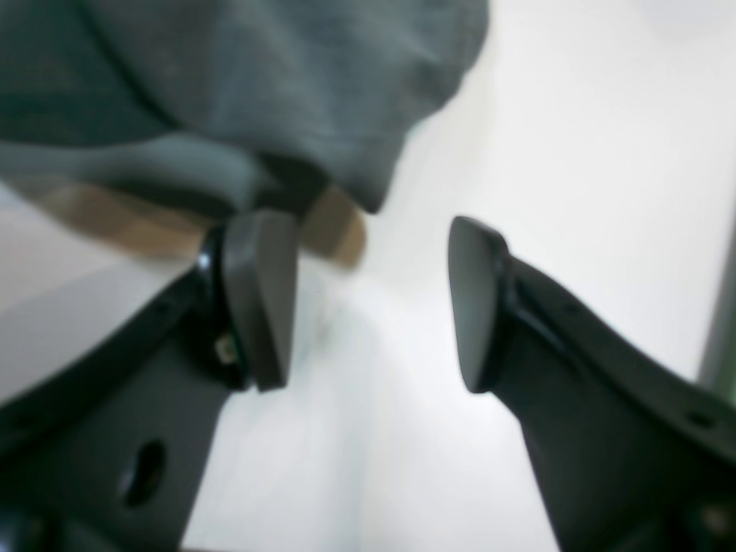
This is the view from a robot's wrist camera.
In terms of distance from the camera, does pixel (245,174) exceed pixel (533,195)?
nope
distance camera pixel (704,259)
17 cm
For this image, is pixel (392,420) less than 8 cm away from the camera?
nope
